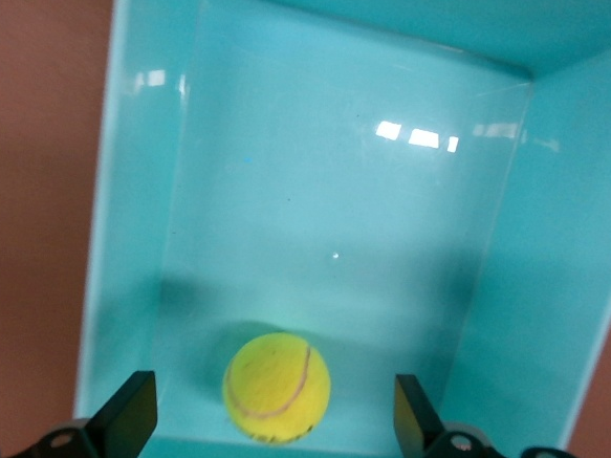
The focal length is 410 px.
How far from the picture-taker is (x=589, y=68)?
219mm

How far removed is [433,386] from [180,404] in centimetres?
17.5

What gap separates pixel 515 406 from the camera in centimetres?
23.0

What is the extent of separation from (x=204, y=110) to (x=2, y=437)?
237mm

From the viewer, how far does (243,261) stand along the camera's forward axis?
0.826 ft

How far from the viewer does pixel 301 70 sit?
0.774 feet

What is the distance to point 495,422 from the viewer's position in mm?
241

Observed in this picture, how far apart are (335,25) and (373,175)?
0.09 meters

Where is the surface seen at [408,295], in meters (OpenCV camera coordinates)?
(0.069, 0.044, 0.271)

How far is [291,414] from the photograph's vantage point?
0.22 metres

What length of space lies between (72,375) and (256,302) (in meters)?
0.12

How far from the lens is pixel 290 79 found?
23.6cm

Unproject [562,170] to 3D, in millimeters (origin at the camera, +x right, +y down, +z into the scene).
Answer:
(144, -33, 225)

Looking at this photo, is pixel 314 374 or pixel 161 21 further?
pixel 314 374

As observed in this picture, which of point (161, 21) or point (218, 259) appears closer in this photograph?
point (161, 21)

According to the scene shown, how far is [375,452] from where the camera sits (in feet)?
0.96

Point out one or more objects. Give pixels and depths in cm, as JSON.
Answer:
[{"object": "blue bin", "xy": [136, 192], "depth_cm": 18.9}, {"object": "ball", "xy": [277, 389], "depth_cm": 22.0}]
